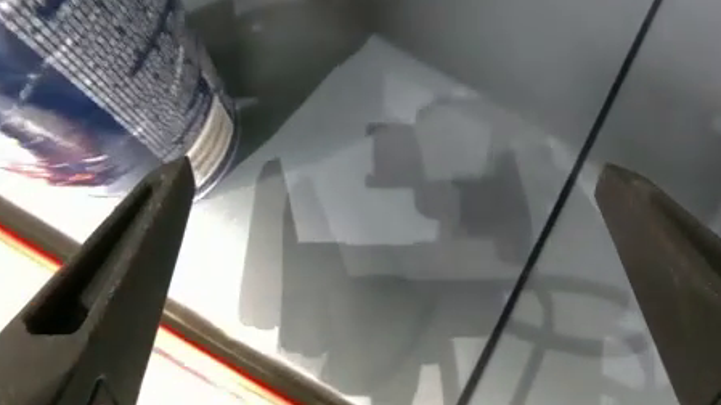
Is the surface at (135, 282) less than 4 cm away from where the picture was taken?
No.
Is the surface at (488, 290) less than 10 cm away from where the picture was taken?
No.
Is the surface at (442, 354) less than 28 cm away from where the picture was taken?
Yes.
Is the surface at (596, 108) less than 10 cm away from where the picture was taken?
No.
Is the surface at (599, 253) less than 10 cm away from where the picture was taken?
No.
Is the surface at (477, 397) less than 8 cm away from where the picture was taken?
No.
